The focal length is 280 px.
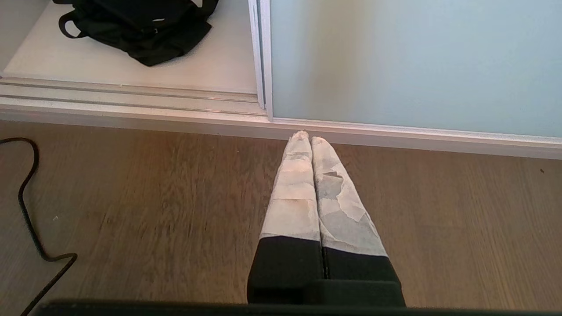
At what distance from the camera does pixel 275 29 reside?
49.1 centimetres

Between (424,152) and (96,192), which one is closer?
(96,192)

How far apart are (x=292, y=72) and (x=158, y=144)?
432 millimetres

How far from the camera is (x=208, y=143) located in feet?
2.56

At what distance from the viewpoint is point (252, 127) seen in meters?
0.76

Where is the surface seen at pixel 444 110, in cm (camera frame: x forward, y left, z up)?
(65.9, -37.9, 11.6)

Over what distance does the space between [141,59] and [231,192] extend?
44.6cm

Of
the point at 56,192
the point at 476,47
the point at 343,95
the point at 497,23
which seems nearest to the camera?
the point at 497,23

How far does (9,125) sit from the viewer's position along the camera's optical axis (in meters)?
0.78

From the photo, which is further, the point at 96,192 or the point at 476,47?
the point at 96,192

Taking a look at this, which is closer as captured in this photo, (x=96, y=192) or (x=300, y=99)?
(x=300, y=99)

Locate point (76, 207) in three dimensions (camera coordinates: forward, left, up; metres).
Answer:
(0.692, 0.511, -0.119)

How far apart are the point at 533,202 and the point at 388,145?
402 millimetres

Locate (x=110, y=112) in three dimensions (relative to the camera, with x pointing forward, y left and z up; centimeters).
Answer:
(74.2, 45.6, 12.5)

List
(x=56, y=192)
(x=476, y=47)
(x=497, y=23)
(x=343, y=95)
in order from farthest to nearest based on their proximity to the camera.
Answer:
(x=56, y=192) > (x=343, y=95) > (x=476, y=47) > (x=497, y=23)

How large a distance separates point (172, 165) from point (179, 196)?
0.09 meters

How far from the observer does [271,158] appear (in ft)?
2.51

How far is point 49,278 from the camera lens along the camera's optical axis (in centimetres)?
62.3

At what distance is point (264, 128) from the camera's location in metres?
0.76

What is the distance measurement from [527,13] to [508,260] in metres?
0.55

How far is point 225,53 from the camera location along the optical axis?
82.4 cm

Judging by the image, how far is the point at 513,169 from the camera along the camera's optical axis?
78.0 centimetres

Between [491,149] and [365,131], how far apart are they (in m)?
0.36
